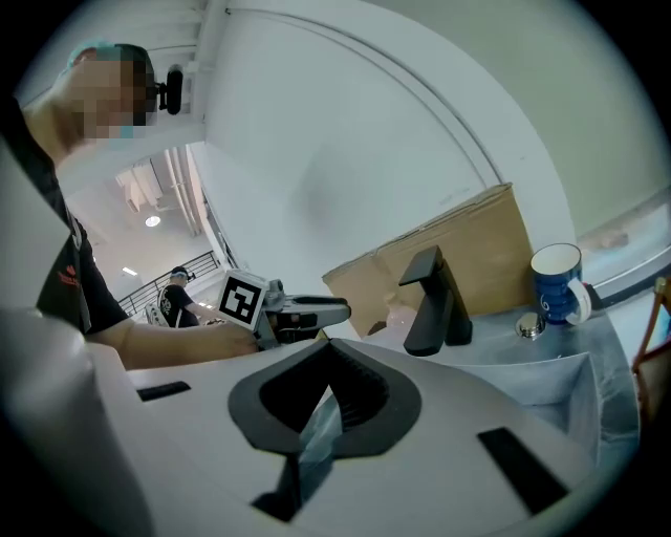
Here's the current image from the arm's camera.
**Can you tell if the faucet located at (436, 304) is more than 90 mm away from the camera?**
Yes.

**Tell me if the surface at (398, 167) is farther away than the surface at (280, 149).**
No.

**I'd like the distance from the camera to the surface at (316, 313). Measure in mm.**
Its depth is about 222 mm.

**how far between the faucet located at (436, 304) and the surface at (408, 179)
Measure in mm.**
Around 251 mm.

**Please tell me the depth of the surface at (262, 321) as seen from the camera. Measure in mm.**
That's 193 mm.

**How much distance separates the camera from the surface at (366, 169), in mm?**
The camera is 338 mm from the surface at (366, 169).

